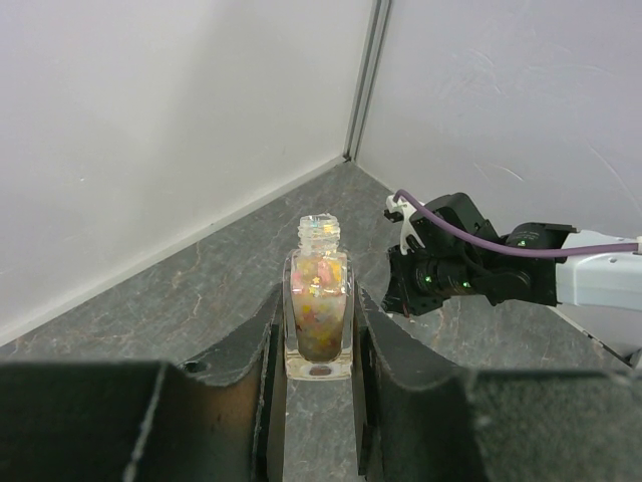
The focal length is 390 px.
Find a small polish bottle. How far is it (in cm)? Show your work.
Location: (317, 273)
Edge pixels: (318, 215), (318, 380)
Span in pixels = 380 - 215 = 165 px
Real span ≈ 4.9 cm
Depth = focal length × real span / span in pixels = 390 × 4.9 / 165 = 11.6 cm
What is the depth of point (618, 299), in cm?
34.6
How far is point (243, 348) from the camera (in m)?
0.091
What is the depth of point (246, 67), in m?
0.623
